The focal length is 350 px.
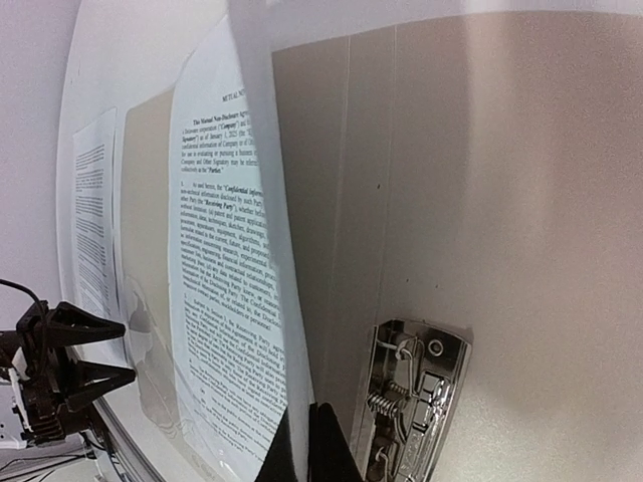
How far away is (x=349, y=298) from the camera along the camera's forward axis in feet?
0.427

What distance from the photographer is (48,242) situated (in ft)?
1.856

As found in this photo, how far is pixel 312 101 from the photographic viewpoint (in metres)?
0.133

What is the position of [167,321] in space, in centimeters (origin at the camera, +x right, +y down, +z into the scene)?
(-9.9, 5.4, 21.4)

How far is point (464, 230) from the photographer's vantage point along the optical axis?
3.93 inches

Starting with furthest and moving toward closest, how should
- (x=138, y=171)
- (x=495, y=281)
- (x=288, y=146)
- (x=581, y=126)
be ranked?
(x=138, y=171), (x=288, y=146), (x=495, y=281), (x=581, y=126)

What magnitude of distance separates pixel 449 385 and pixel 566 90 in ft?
0.331

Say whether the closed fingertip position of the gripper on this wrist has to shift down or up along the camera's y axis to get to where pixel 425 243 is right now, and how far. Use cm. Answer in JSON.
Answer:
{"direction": "up", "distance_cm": 5.1}

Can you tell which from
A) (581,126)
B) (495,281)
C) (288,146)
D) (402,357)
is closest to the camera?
(581,126)

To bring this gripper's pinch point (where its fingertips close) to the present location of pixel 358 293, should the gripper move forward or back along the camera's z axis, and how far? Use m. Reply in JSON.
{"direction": "forward", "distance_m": 0.034}

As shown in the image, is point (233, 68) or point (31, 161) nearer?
point (233, 68)

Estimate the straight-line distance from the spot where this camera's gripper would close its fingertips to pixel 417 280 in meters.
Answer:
0.056

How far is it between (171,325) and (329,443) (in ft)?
0.562

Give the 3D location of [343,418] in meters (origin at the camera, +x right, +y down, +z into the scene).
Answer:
(0.012, 0.076, 0.136)

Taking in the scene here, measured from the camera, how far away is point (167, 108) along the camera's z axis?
0.640 feet

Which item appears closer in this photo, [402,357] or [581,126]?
[581,126]

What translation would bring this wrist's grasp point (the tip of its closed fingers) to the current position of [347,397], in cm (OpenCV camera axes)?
(1.4, 1.3, 4.1)

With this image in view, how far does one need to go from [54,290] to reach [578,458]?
0.820 metres

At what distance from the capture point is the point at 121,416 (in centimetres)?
38.2

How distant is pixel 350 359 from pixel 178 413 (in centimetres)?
17.4

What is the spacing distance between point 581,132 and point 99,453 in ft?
3.015

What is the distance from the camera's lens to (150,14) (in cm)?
23.2

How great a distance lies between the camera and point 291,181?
0.470ft

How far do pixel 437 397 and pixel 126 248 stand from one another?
0.271m

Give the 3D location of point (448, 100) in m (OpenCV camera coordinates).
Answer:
(0.043, -0.045, 0.098)

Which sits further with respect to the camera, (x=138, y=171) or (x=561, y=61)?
(x=138, y=171)

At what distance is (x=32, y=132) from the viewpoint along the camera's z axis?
19.59 inches
